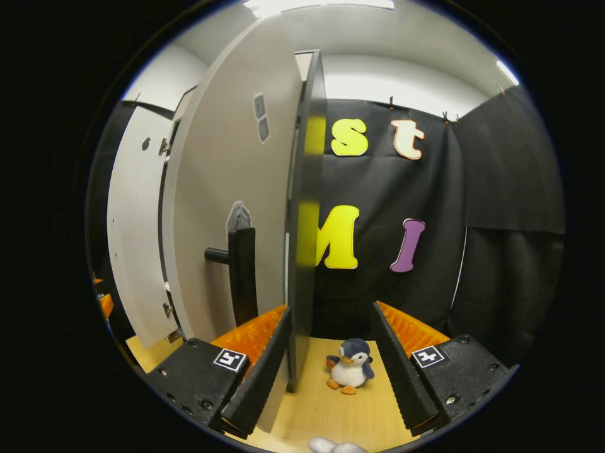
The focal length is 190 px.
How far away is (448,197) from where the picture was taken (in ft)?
2.398

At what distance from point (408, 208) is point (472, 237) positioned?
397 mm

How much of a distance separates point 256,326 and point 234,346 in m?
0.028

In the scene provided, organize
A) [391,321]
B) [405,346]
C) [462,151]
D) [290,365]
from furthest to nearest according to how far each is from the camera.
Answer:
[462,151] → [290,365] → [391,321] → [405,346]

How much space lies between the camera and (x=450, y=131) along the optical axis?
26.85 inches

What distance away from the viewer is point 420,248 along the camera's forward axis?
772 millimetres

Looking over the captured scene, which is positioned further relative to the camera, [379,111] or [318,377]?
[379,111]

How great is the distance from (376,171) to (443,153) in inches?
17.18

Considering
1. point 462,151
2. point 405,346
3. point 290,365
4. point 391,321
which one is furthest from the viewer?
point 462,151

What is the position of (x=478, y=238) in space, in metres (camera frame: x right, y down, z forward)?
(0.830, 0.038, 0.598)

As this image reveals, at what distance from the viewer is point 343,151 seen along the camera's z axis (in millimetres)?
825

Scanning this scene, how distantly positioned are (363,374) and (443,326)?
74.8cm

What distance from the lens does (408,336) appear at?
7.9cm

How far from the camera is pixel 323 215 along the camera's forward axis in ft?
2.781

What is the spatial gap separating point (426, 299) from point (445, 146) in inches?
38.09

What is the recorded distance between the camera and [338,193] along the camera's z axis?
32.86 inches

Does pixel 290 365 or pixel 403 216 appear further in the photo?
pixel 403 216

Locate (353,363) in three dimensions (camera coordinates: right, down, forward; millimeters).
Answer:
(125, 419, 368)

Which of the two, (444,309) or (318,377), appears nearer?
(318,377)

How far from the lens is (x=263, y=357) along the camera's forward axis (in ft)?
0.242

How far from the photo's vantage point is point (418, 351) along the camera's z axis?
0.057 meters

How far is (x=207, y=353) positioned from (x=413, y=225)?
2.993ft

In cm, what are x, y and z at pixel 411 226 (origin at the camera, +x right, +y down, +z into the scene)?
(49.7, -1.0, 77.9)
